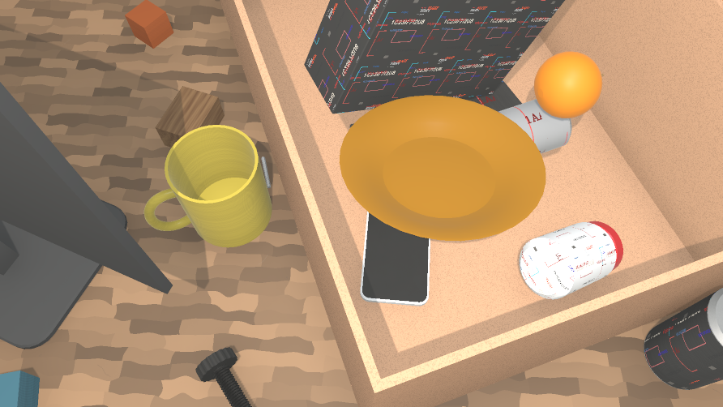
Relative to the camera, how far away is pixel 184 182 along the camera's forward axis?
585 millimetres

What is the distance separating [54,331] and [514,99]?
0.536 m

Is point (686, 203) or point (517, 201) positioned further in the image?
point (686, 203)

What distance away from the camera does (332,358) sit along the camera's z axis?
55.2 centimetres

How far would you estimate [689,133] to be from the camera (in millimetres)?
555

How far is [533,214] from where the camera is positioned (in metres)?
0.627

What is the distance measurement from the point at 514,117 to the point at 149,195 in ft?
1.344

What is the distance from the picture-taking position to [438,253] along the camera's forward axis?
603 mm

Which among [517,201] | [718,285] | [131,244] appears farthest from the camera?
[718,285]

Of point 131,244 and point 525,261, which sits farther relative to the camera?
point 525,261

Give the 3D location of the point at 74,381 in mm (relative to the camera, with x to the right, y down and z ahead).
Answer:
(-278, 173, 539)

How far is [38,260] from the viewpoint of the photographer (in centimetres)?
58.7

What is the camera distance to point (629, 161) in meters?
0.656

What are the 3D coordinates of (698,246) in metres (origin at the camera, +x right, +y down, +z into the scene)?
(0.358, 0.046, 0.590)

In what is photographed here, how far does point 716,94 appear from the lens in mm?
511

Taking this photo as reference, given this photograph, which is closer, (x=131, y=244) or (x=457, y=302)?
(x=131, y=244)

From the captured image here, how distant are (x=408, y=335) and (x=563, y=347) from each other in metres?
0.151

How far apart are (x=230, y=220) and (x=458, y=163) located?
0.757ft

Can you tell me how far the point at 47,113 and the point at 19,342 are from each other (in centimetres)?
29.1

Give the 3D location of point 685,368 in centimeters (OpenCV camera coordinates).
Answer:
(29.1, 14.8, 49.9)

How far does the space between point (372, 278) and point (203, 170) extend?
8.66 inches

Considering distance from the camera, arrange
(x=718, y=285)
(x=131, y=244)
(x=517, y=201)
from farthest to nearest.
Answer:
(x=718, y=285) > (x=517, y=201) > (x=131, y=244)

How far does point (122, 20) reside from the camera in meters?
0.765
